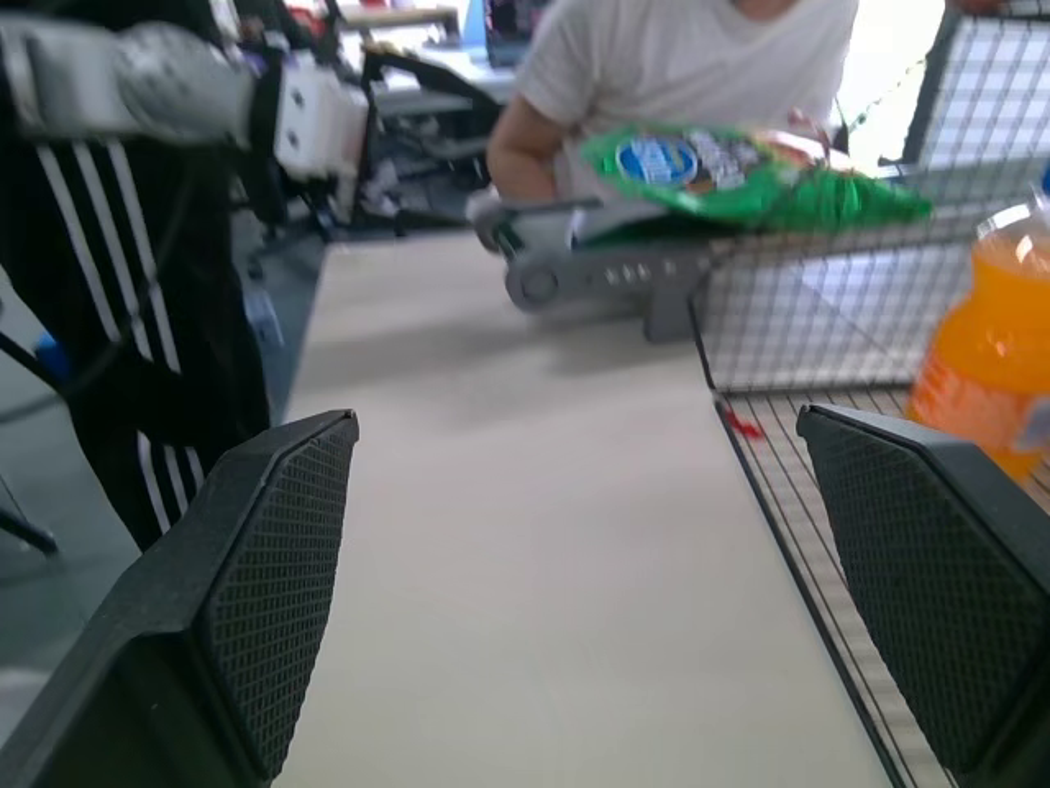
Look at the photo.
Operator: What is the length of the green bag located at 757,179 at its widest or tallest, whichever is longer in cm? A rough figure will do. Digits only.
Robot: 23
Operator: Estimate depth: the green bag located at 757,179. I need it in cm. A rough figure will do. Digits only.
Robot: 42
